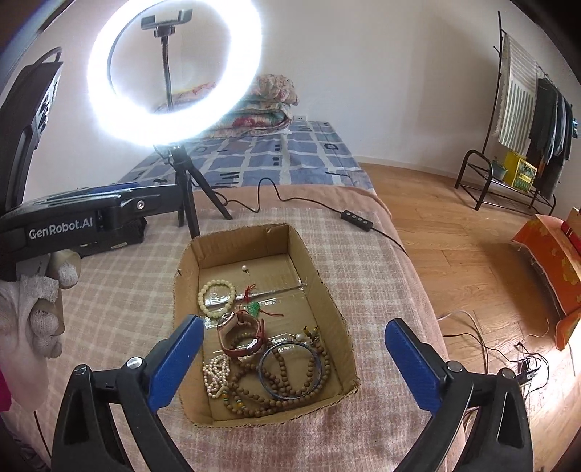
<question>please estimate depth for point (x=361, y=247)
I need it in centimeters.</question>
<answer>Approximately 39.4 cm</answer>
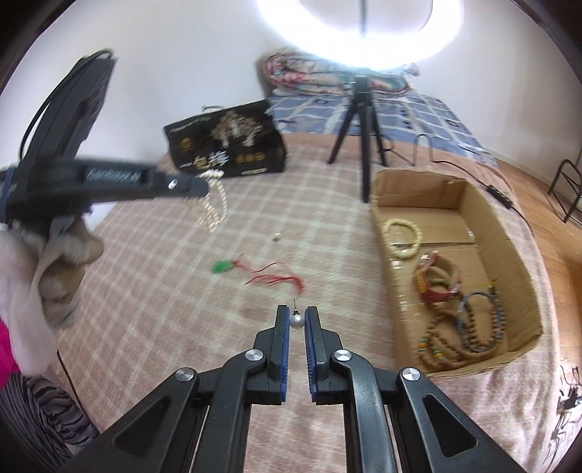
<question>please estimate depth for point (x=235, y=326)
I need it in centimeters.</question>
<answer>Approximately 22.9 cm</answer>
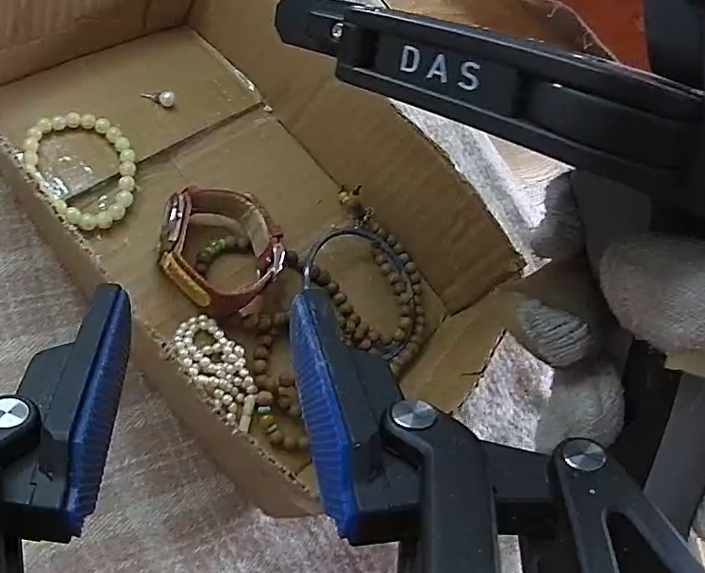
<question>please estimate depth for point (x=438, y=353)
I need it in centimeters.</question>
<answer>Approximately 29.0 cm</answer>
